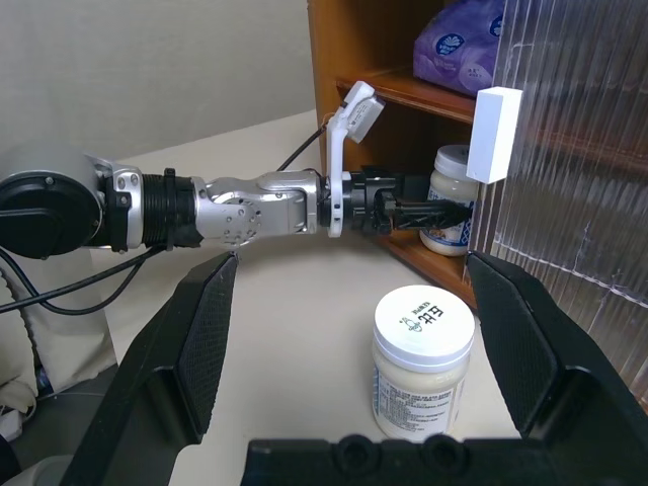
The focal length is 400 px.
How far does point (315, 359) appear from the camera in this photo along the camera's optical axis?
28.2 cm

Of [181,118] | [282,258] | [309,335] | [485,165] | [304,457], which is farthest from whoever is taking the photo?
[181,118]

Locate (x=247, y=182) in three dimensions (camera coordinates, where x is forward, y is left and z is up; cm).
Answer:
(31.8, 5.7, 4.8)

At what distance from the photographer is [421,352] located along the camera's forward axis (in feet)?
0.616

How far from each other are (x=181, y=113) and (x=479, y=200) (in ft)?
2.740

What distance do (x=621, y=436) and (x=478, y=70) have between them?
10.03 inches

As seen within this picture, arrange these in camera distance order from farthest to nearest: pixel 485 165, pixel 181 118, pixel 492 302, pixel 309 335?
pixel 181 118 → pixel 309 335 → pixel 485 165 → pixel 492 302

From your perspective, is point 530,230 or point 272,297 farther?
point 272,297

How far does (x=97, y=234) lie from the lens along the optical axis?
27.1cm

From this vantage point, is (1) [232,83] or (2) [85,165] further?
(1) [232,83]

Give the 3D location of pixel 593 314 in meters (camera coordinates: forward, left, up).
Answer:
(0.216, -0.151, -0.040)

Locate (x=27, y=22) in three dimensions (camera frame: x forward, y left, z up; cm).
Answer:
(73.0, 53.9, 40.7)

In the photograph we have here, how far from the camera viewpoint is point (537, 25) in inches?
7.56

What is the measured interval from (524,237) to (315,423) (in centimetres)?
17.1

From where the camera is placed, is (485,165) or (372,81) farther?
(372,81)

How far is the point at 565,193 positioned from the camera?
20.9cm

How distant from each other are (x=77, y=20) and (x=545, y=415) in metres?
0.971

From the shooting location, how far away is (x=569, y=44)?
0.603 feet

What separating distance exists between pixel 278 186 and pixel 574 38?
207mm

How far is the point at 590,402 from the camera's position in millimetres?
65

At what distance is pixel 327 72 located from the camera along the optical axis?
34.7 cm

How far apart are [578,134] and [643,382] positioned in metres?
0.136

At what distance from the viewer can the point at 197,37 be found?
86.3 cm
